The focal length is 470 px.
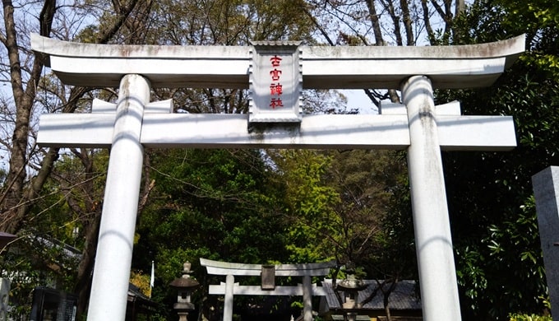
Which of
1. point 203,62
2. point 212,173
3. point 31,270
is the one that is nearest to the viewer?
point 203,62

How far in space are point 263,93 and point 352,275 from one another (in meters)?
6.67

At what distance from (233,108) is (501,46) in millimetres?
9254

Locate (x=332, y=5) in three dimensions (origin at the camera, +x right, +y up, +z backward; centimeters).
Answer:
(135, 395, -1202)

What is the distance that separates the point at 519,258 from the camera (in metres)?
6.55

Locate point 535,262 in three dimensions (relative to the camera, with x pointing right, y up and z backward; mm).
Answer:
(3364, -1334, -6191)

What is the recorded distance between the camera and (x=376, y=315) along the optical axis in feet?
56.3

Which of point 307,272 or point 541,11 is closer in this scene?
point 541,11

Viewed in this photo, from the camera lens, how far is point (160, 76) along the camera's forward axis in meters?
5.83

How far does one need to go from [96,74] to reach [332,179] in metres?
20.8

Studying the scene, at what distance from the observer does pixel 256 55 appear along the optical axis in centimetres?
575

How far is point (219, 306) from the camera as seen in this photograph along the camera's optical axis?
71.8ft

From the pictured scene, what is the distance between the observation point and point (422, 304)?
5.02m

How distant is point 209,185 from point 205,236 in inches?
84.0

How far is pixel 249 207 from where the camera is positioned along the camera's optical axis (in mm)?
16531

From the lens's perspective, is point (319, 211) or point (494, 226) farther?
point (319, 211)

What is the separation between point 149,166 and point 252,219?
20.5ft

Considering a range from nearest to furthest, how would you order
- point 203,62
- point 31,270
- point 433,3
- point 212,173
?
point 203,62 → point 31,270 → point 433,3 → point 212,173

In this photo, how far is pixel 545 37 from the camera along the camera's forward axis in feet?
25.3

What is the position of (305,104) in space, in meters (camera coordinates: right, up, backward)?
(0.80, 1.73, -14.49)

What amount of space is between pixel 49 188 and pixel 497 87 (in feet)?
37.6

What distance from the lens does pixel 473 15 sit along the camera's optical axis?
28.1ft

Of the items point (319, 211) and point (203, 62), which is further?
point (319, 211)
